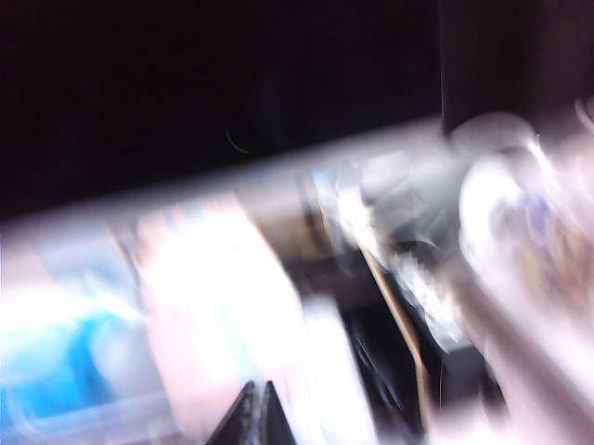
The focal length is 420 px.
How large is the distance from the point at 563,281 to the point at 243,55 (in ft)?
1.091

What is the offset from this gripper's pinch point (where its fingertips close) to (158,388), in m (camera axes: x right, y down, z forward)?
(-0.103, 0.093, 0.234)

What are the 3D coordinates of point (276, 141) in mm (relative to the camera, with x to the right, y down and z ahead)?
(-18, -55, 293)

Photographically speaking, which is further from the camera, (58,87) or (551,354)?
(551,354)

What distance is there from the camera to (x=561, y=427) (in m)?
0.324

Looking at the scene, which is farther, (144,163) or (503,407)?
(503,407)

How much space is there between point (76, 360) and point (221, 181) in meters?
0.178

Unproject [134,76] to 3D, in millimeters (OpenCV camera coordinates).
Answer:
(-105, -90, 264)

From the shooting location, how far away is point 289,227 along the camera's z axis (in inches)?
17.86

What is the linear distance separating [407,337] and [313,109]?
191mm

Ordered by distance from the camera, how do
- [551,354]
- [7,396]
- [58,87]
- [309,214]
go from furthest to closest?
[309,214] > [551,354] > [7,396] > [58,87]

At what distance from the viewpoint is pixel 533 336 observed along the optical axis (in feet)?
1.203

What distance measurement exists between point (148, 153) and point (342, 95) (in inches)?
5.40

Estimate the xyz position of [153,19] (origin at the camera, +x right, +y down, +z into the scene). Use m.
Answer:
(-0.088, -0.119, 0.250)

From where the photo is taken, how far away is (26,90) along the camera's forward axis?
265 mm

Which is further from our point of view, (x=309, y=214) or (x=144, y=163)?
(x=309, y=214)

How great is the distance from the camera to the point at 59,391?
31.6 cm

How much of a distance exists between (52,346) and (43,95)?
0.185 meters

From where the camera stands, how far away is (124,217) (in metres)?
0.309

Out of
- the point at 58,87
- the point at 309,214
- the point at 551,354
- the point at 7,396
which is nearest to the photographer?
the point at 58,87

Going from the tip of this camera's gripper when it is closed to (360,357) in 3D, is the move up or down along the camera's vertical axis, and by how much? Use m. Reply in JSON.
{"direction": "down", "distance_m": 0.078}

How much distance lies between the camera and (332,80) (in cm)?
27.7

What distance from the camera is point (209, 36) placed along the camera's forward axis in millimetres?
257

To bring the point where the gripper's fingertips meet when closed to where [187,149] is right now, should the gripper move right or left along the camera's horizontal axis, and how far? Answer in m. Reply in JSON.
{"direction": "left", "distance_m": 0.070}

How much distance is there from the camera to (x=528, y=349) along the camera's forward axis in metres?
0.360

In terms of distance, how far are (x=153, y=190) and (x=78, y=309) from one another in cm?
12.8

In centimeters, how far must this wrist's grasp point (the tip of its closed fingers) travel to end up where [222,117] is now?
21.8
